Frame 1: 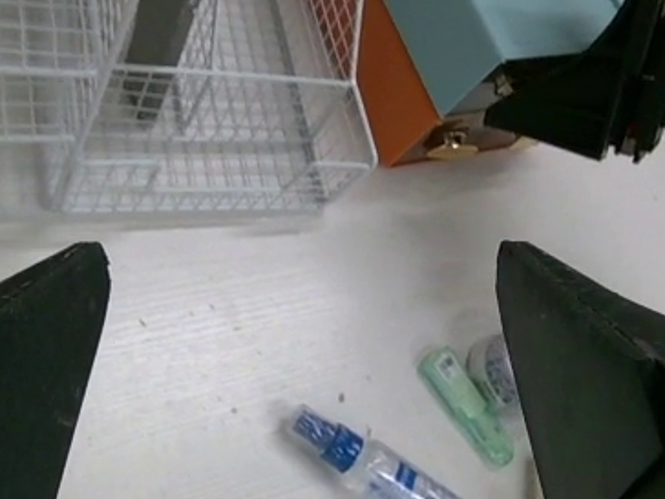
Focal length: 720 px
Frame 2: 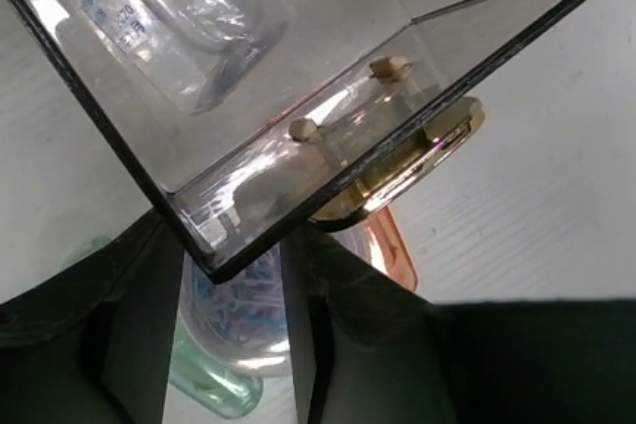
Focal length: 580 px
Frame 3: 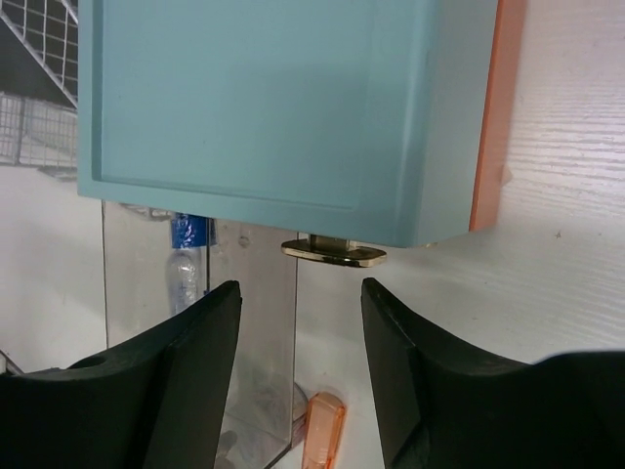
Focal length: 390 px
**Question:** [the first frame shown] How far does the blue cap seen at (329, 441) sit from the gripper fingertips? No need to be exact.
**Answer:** 29 centimetres.

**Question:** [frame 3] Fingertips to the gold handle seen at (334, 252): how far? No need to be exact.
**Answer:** 2 centimetres.

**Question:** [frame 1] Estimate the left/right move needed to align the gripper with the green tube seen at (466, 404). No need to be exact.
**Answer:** Right by 10 centimetres.

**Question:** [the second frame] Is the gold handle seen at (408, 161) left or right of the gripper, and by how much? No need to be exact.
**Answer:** Right by 4 centimetres.

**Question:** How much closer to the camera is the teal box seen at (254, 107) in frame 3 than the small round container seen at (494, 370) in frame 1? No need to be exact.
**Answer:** 35 centimetres.

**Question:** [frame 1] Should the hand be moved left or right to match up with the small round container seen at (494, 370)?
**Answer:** Right.

